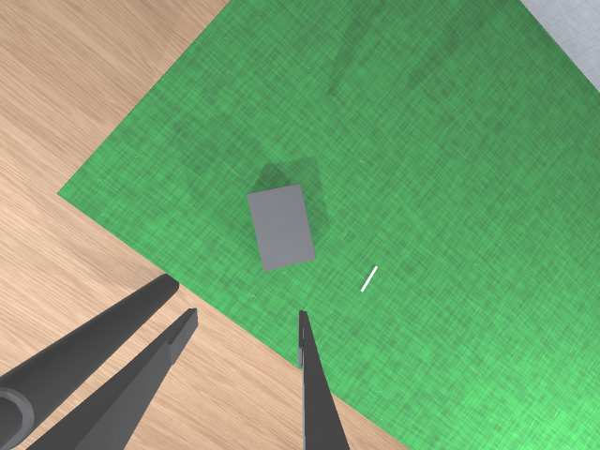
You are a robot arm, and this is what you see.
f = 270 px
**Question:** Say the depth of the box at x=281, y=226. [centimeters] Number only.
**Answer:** 36.5

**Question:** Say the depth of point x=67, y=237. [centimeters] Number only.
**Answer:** 99.6

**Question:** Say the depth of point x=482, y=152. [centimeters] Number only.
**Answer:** 47.9

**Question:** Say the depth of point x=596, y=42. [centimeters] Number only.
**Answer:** 45.9

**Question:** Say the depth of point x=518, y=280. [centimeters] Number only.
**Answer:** 50.1

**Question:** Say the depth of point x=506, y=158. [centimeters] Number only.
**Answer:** 48.7

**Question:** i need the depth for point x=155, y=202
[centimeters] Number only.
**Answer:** 39.7

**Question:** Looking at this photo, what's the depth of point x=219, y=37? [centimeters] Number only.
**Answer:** 40.3

